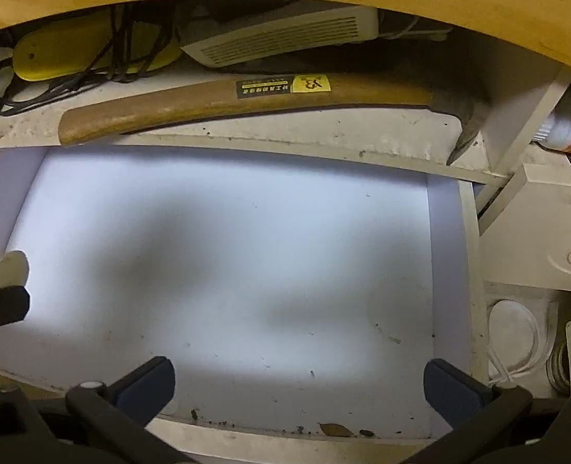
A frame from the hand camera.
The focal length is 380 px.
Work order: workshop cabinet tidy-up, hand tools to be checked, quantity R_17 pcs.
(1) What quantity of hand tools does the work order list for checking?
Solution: The work order lists R_17 pcs.
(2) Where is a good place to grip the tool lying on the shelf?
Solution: Around its wooden handle, away from the metal head
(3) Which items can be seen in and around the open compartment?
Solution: Hammer, dark cables, yellow object, white vented device, open drawer
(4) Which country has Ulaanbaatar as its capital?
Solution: Ulaanbaatar is the capital of Mongolia.
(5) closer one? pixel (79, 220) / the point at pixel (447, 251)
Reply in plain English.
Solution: Comparing pixel (79, 220) with the point at pixel (447, 251), the nearer to the camera is the point at pixel (447, 251).
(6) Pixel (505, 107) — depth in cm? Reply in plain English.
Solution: The camera sees pixel (505, 107) at a depth of 23.5 centimeters.
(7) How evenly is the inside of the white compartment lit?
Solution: It is unevenly lit, with soft dark shadows across a pale bluish-white surface.
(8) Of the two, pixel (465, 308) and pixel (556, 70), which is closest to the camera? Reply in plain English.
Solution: When pixel (465, 308) and pixel (556, 70) are compared by distance to the camera, the closer is pixel (556, 70).
